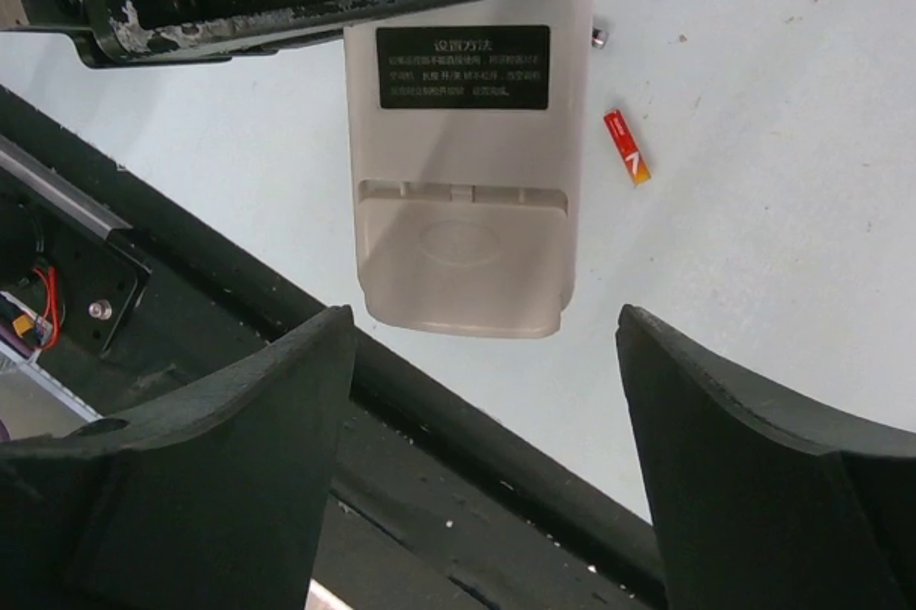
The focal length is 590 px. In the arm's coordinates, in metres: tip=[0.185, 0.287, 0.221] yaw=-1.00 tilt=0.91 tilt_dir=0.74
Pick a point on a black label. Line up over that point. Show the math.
Black label: at (493, 67)
Spot straight below the gripper: (483, 319)
Offset right in the picture ~ 0.007 m
Offset up in the picture ~ 0.057 m
Picture right, in the arm's axes = (cos(yaw), sin(yaw)) = (cos(-1.00), sin(-1.00)) = (0.540, -0.841)
Picture up, in the arm's axes = (-sin(yaw), cos(yaw)) = (0.841, 0.540)
Move = offset right * picture right + offset up * picture up = 0.007 * (0.540, -0.841) + 0.057 * (0.841, 0.540) = (0.052, 0.025) m
New position = tip + move = (0.185, 0.287) + (0.052, 0.025) = (0.237, 0.312) m
Distance to move = sqrt(0.052**2 + 0.025**2) = 0.058 m
Lined up already (within 0.02 m)? 0.058 >= 0.02, so no
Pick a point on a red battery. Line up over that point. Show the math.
Red battery: at (618, 124)
Spot straight below the gripper: (483, 319)
Offset right in the picture ~ 0.033 m
Offset up in the picture ~ 0.089 m
Picture right, in the arm's axes = (cos(yaw), sin(yaw)) = (cos(-1.00), sin(-1.00)) = (0.540, -0.841)
Picture up, in the arm's axes = (-sin(yaw), cos(yaw)) = (0.841, 0.540)
Move = offset right * picture right + offset up * picture up = 0.033 * (0.540, -0.841) + 0.089 * (0.841, 0.540) = (0.093, 0.020) m
New position = tip + move = (0.185, 0.287) + (0.093, 0.020) = (0.278, 0.307) m
Distance to move = sqrt(0.093**2 + 0.020**2) = 0.095 m
Lined up already (within 0.02 m)? 0.095 >= 0.02, so no
